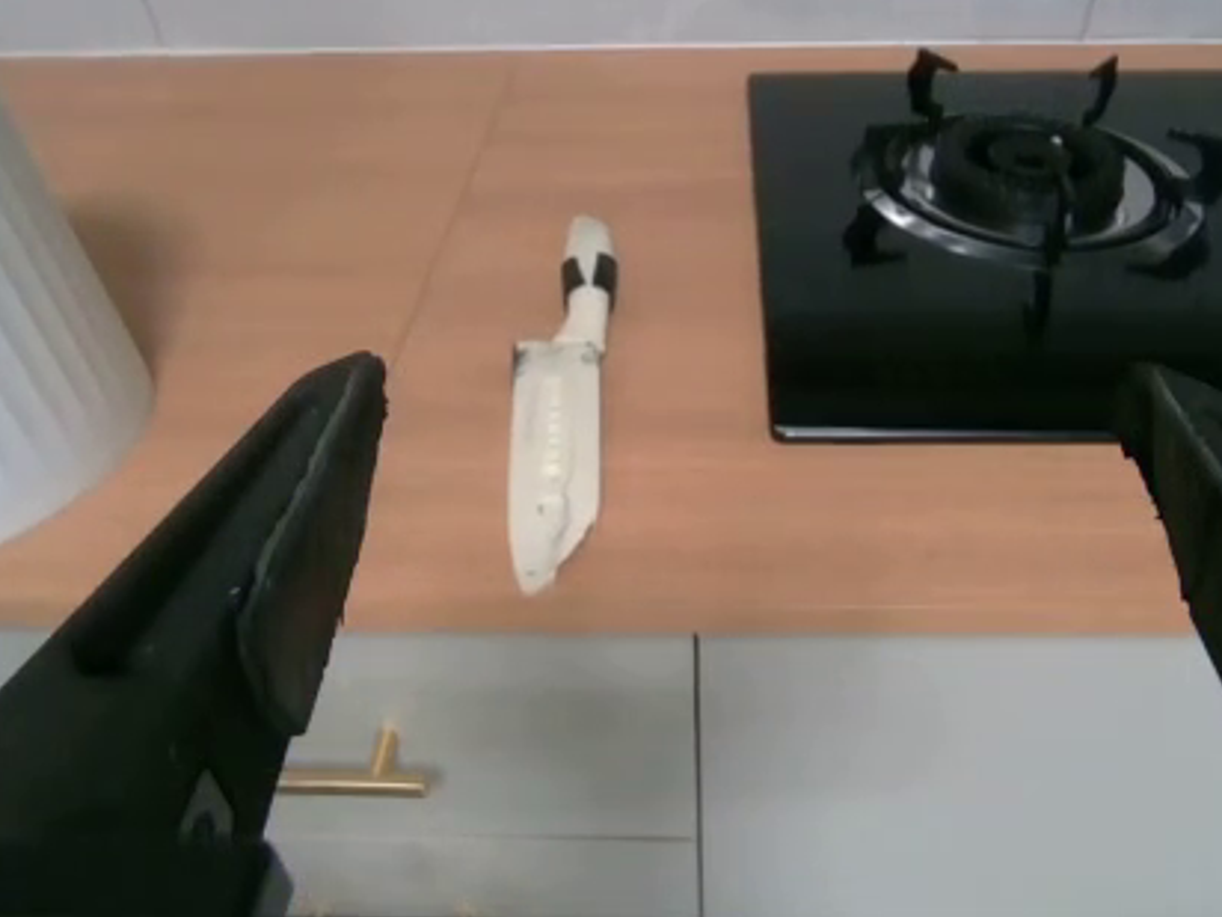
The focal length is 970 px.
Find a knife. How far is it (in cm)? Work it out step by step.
Position in the image: (556, 428)
Opposite edges: (511, 401), (599, 408)
Size in the image = √((599 - 511)² + (408 - 401)²) = 88 px
Real size ≈ 4.0 cm
Depth = focal length · real size / size in the image = 970 · 4.0 / 88 = 44.1 cm
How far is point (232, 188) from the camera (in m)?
0.604
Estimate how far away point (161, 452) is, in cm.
43.4
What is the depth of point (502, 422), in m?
0.441
